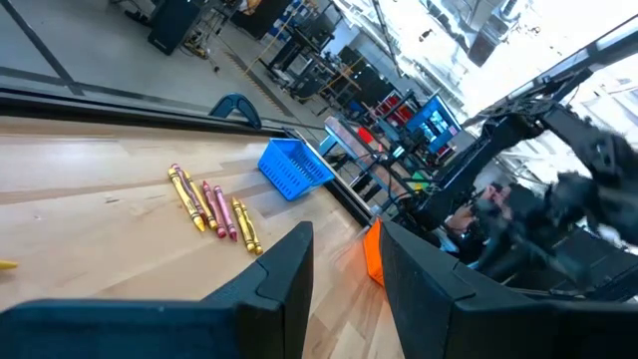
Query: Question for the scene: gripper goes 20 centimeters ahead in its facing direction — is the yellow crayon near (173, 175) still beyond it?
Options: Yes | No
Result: Yes
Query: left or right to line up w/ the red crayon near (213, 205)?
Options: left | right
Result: left
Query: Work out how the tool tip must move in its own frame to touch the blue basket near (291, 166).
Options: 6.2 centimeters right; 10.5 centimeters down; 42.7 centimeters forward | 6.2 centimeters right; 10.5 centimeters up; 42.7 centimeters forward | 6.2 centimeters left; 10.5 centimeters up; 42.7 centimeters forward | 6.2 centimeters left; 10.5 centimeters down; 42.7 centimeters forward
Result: 6.2 centimeters left; 10.5 centimeters down; 42.7 centimeters forward
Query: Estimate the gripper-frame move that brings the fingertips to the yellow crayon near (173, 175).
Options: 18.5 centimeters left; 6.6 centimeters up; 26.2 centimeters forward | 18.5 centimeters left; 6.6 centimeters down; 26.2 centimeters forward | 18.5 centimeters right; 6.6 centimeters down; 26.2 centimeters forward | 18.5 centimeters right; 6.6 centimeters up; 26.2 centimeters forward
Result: 18.5 centimeters left; 6.6 centimeters down; 26.2 centimeters forward
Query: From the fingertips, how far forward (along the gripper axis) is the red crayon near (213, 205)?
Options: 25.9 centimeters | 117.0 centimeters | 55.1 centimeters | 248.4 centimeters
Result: 25.9 centimeters
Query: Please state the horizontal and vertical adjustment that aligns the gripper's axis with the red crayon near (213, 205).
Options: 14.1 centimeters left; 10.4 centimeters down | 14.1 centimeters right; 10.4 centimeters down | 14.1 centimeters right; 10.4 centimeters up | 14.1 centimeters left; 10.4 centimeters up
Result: 14.1 centimeters left; 10.4 centimeters down
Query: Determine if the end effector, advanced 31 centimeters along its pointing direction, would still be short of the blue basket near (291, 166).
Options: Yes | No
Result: Yes
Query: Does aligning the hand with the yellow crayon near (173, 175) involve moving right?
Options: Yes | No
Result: No
